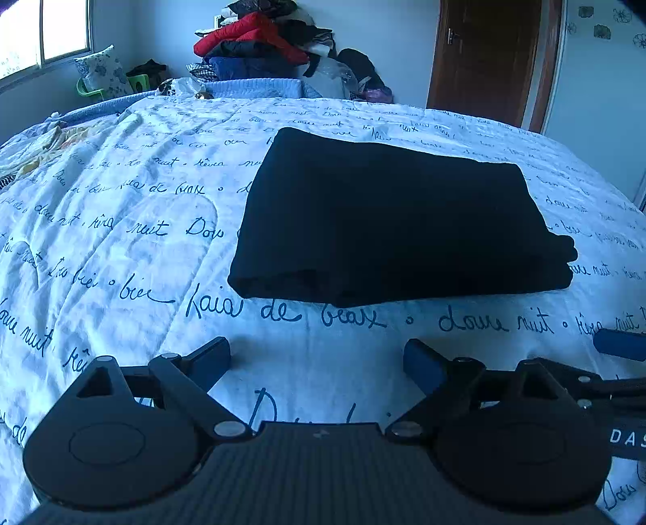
Relative to the camera, the spot at (361, 47) sits at a depth of 190 centimeters.
As for the spot at (229, 65) and the spot at (161, 57), the farther away is the spot at (161, 57).
Out of the spot at (556, 193) and the spot at (540, 328), closest to the camera is the spot at (540, 328).
Going straight from the spot at (161, 57) to the spot at (372, 62) covers 194 centimeters.
The 3D distance between the spot at (361, 47) and the spot at (302, 135) comes to 231 centimeters.
Between the spot at (372, 62) and the spot at (302, 135), the object deeper in the scene is the spot at (372, 62).
The actual distance between the spot at (540, 328) and the spot at (229, 65) is close to 197 centimeters.
